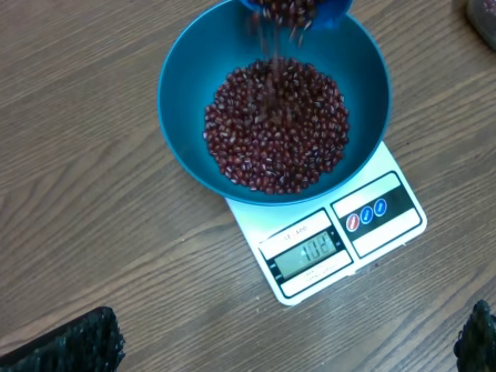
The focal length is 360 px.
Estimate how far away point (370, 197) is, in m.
0.33
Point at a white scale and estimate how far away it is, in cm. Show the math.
Pixel: (319, 238)
Edges: (254, 255), (405, 179)
Apparent size = √((405 − 254)² + (255 − 179)²) = 169 px
Actual size ≈ 15.1 cm
Depth = focal length × actual size ÷ apparent size = 360 × 15.1 ÷ 169 = 32.2 cm
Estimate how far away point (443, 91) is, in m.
0.37
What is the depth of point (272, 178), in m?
0.30
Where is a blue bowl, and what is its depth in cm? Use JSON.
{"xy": [214, 48], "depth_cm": 29.7}
